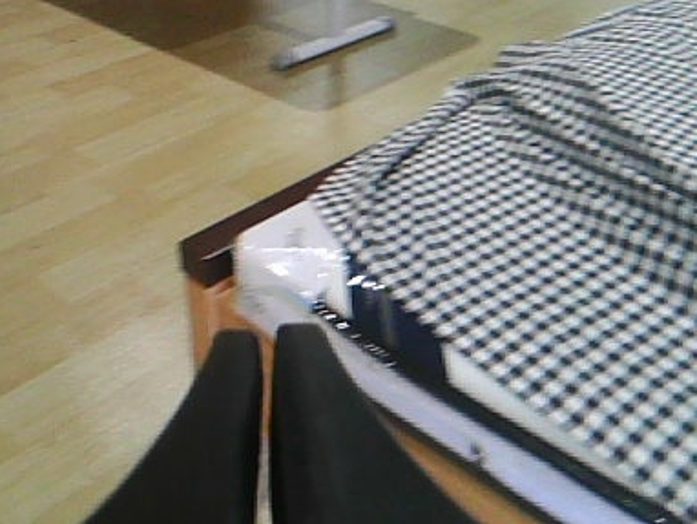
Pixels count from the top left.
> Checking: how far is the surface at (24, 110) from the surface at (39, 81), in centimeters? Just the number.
20.2
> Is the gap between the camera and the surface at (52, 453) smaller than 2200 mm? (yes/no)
yes
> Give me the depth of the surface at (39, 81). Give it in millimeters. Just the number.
2513
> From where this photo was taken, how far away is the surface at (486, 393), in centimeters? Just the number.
80.2
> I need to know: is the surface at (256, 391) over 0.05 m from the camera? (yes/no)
yes
